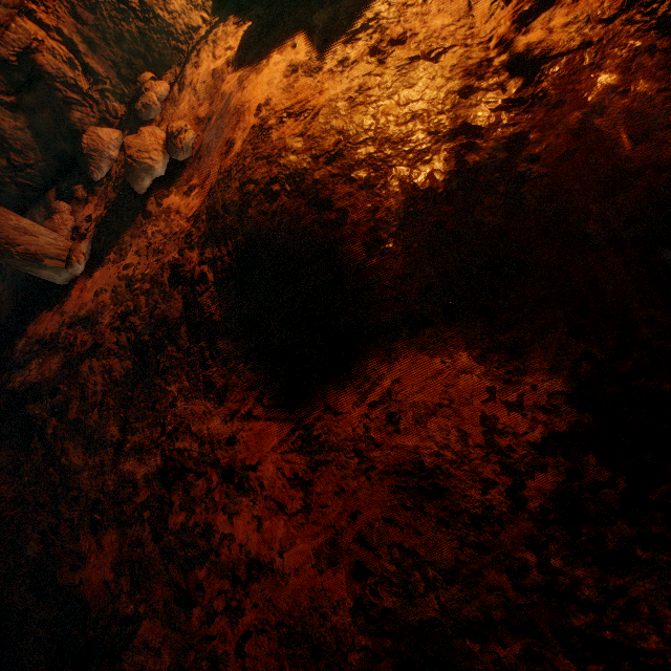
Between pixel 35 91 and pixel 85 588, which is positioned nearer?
pixel 85 588

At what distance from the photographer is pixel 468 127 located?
123 centimetres

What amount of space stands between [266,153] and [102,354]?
160cm

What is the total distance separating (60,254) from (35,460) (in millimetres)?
1441

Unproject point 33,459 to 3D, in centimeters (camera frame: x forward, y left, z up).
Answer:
(191, 172, -71)

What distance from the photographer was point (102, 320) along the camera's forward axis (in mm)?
2230

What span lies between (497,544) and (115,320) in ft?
7.61

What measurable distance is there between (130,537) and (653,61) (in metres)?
2.62

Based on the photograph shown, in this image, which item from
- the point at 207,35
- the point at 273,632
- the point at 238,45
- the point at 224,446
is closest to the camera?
the point at 273,632

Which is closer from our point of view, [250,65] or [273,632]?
[273,632]

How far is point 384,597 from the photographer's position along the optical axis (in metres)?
1.06

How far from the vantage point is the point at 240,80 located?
6.45 feet

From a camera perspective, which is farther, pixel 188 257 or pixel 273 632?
pixel 188 257

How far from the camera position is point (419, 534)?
1.04 metres

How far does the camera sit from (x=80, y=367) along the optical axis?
6.95 ft

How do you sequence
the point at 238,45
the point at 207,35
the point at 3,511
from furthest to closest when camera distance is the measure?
1. the point at 207,35
2. the point at 238,45
3. the point at 3,511

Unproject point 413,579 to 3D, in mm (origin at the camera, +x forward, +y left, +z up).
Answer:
(1025, -239, -745)

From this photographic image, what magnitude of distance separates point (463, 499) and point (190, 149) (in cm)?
253

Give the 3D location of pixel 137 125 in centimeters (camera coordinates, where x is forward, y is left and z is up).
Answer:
(268, 158, 168)

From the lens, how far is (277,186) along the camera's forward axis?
1513 millimetres

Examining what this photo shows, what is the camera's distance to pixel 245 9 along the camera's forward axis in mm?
2271

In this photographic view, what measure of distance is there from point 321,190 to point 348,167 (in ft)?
0.46

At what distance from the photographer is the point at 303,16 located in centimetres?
179
